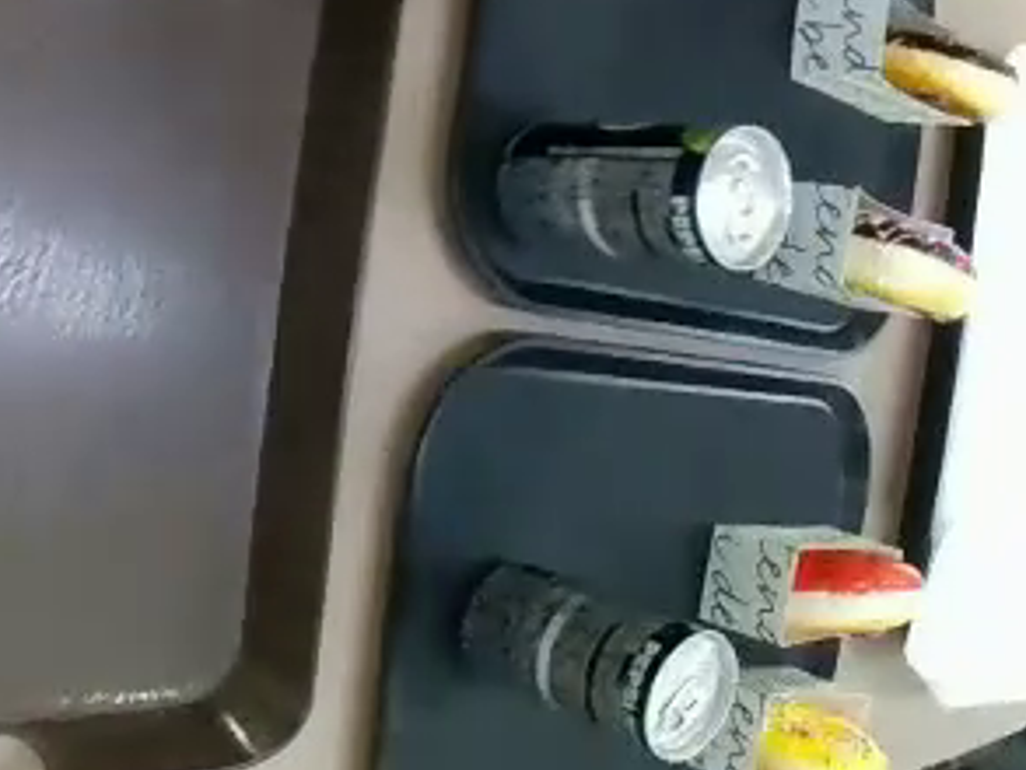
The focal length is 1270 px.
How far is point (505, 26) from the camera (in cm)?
49.6
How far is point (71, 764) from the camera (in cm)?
40.3
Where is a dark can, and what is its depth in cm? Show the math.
Position in the image: (653, 680)
Edges: (579, 711), (614, 609)
Apparent size = √((614 − 579)² + (711 − 609)²) = 108 px
Actual size ≈ 4.2 cm
Depth = focal length × actual size ÷ apparent size = 1270 × 4.2 ÷ 108 = 49.4 cm
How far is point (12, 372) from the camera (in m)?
0.379
